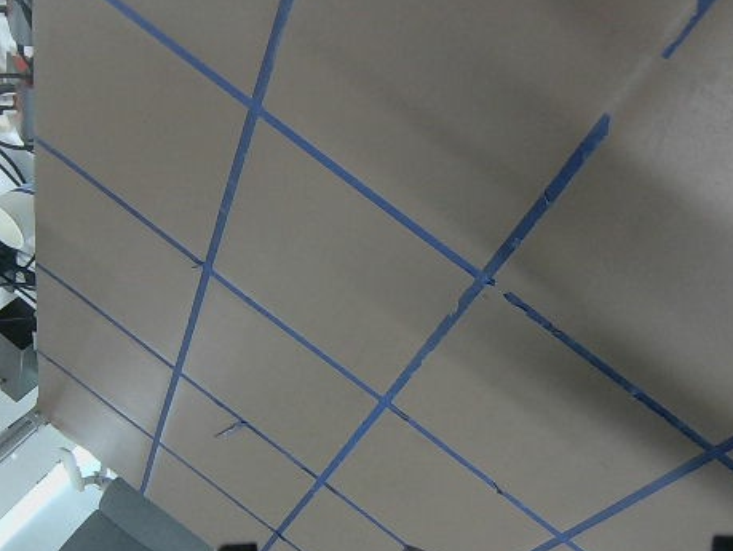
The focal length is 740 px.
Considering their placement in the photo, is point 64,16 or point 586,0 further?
point 64,16

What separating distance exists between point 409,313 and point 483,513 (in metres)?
0.28

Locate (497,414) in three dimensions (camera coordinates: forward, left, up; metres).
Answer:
(0.705, -0.126, -0.134)

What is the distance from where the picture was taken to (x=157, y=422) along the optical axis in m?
1.14

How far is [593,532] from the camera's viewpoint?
29.10 inches

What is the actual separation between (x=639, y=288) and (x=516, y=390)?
0.589 ft

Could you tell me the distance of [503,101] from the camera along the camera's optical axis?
50.4 centimetres

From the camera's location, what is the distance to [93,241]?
90.7 cm

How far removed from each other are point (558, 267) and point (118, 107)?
0.44 metres

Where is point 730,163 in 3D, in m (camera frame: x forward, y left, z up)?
(0.443, -0.224, 0.069)

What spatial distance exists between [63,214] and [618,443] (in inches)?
26.50

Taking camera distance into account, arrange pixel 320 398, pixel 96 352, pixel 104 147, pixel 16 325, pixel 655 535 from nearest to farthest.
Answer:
pixel 655 535 → pixel 104 147 → pixel 320 398 → pixel 96 352 → pixel 16 325

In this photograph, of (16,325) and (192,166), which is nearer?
(192,166)

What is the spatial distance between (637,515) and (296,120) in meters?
0.48

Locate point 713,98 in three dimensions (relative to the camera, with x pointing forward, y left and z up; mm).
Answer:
(427, -205, 105)

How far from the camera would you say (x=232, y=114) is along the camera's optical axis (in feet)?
2.14

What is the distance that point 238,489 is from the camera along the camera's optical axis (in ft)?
3.70

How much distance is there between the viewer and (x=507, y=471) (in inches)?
29.70

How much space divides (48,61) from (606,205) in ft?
1.80

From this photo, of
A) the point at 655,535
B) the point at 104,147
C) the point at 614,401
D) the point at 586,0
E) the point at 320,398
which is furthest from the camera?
the point at 320,398

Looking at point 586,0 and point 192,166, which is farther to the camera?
point 192,166

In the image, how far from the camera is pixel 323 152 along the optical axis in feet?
2.04

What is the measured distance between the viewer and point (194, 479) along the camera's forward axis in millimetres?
1197
